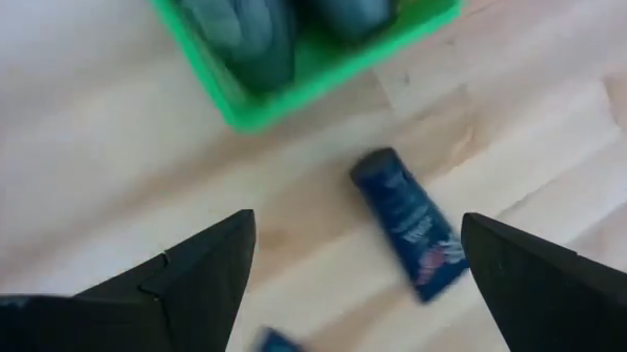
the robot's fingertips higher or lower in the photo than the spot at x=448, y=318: higher
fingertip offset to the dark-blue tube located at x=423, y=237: 4.4 centimeters to the right, 5.1 centimeters down, 7.5 centimeters forward
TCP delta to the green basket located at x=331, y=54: 0.9 centimeters to the left, 4.9 centimeters up, 9.9 centimeters forward
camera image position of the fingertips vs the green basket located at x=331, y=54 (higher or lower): lower
